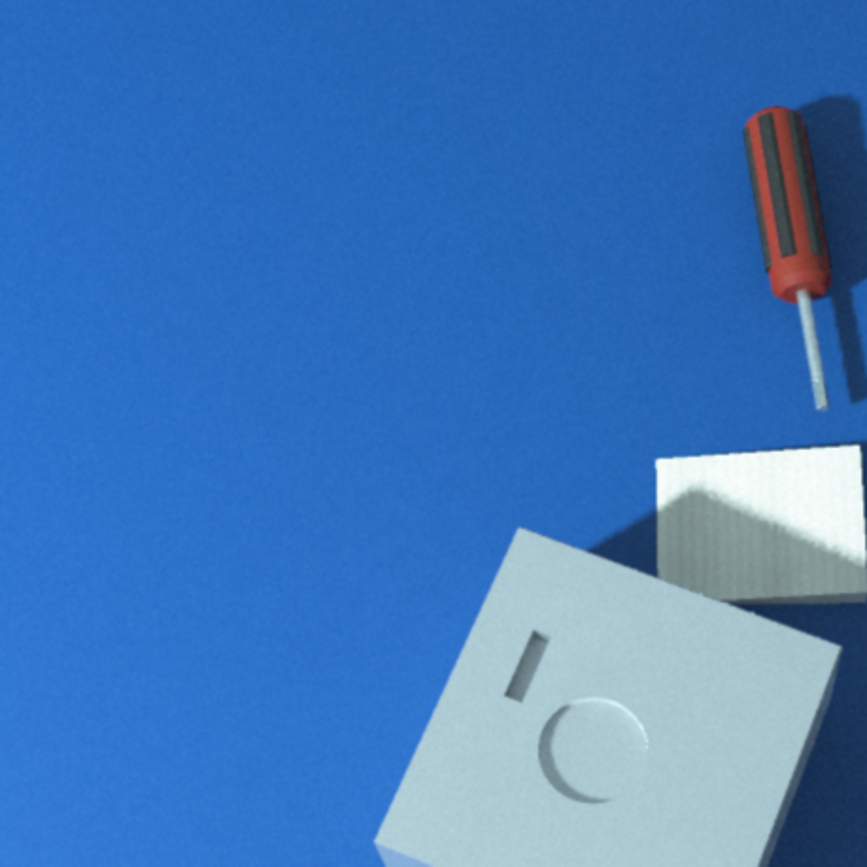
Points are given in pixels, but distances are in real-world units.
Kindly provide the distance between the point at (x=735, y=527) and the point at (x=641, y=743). 10.7cm.
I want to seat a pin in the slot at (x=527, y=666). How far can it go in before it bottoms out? 0.7cm.
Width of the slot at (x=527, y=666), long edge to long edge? 0.6cm.
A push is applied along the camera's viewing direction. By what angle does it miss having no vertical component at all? 64 deg.
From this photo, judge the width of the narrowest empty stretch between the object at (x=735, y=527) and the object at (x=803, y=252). 1.4cm.
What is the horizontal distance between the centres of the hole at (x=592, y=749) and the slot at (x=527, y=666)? 3.4cm.
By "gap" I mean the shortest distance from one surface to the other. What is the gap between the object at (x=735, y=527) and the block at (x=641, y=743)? 1.0cm.
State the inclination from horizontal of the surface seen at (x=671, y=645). 0 deg.
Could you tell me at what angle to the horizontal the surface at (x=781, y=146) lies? 8 deg.
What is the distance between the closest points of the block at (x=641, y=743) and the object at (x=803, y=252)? 9.5cm.
